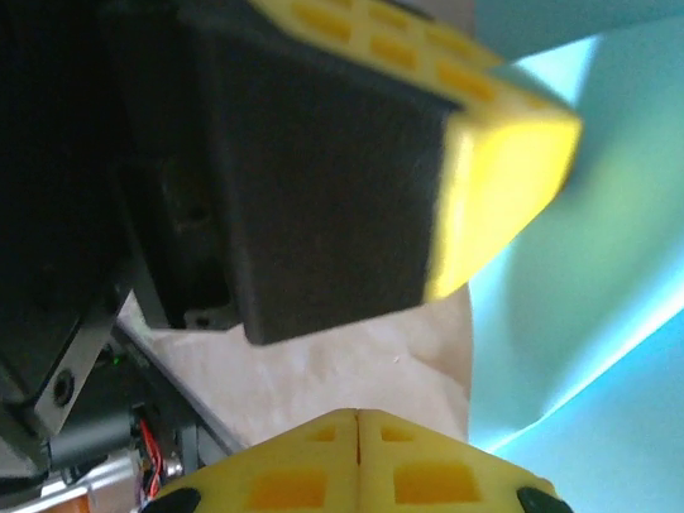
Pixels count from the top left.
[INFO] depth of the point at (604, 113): 9 centimeters
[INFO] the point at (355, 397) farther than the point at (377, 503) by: 10 centimeters
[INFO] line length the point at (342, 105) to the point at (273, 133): 1 centimeter
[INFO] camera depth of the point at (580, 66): 9 centimeters
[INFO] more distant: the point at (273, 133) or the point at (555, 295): the point at (555, 295)
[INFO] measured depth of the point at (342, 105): 6 centimeters
